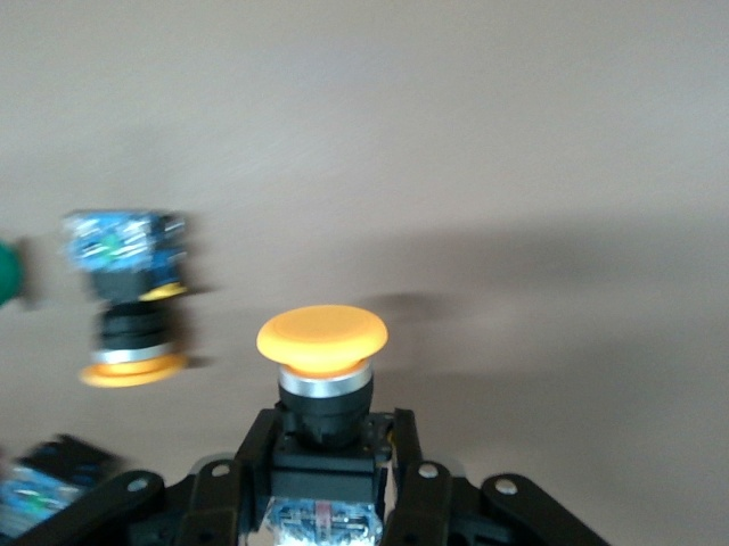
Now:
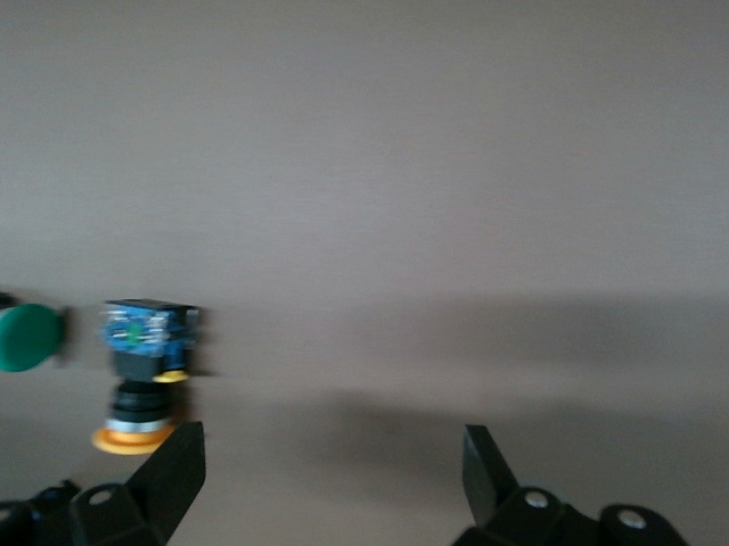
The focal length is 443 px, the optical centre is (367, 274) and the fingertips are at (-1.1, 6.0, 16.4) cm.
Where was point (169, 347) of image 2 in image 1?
[156, 258]
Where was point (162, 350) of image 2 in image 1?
[149, 261]
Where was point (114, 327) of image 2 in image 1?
[84, 243]
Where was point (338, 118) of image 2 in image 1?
out of view
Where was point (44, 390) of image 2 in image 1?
[13, 338]
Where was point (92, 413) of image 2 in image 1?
[76, 352]
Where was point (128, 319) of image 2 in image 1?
[100, 229]
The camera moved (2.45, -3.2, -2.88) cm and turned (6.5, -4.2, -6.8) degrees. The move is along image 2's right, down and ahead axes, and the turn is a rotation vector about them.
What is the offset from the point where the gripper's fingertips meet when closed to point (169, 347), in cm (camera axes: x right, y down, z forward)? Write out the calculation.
Match in image 1: (156, 258)
Lens distortion: small
Without the rotation = (156, 258) rotated by (-6.5, 4.2, 6.8) degrees = (195, 286)
Shift in y = 286 − 347 = -61 px
Pixels from centre = 286 − 274 = 12 px
Depth = (focal length × move down − pixels from centre × move ahead) / shift = (443 × (-3.2) − 12 × (-2.88)) / (-61) = (-1417.6 − (-34.56)) / (-61) = -1383.04 / (-61) = 22.7 cm
Right of the camera = (x − centre x) × depth / focal length = (169 − 367) × 22.7 / 443 = -10.1 cm
Down from the camera = (y − centre y) × depth / focal length = (347 − 274) × 22.7 / 443 = 3.7 cm
Offset = (right, down, depth) − fingertips = (-10.1, 3.7, 22.7) − (-1.1, 6.0, 16.4) = (-9.0, -2.3, 6.3) cm
Between the fingers? no
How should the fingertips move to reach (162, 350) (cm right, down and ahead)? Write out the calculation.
Match in image 1: (149, 261)
Lens distortion: small
Without the rotation = (149, 261) rotated by (-6.5, 4.2, 6.8) degrees = (188, 288)
Shift in y = 288 − 350 = -62 px
Pixels from centre = 288 − 274 = 14 px
Depth = (focal length × move down − pixels from centre × move ahead) / shift = (443 × (-3.2) − 14 × (-2.88)) / (-62) = (-1417.6 − (-40.32)) / (-62) = -1377.28 / (-62) = 22.2 cm
Right of the camera = (x − centre x) × depth / focal length = (162 − 367) × 22.2 / 443 = -10.3 cm
Down from the camera = (y − centre y) × depth / focal length = (350 − 274) × 22.2 / 443 = 3.8 cm
Offset = (right, down, depth) − fingertips = (-10.3, 3.8, 22.2) − (-1.1, 6.0, 16.4) = (-9.2, -2.2, 5.8) cm
Between the fingers? no
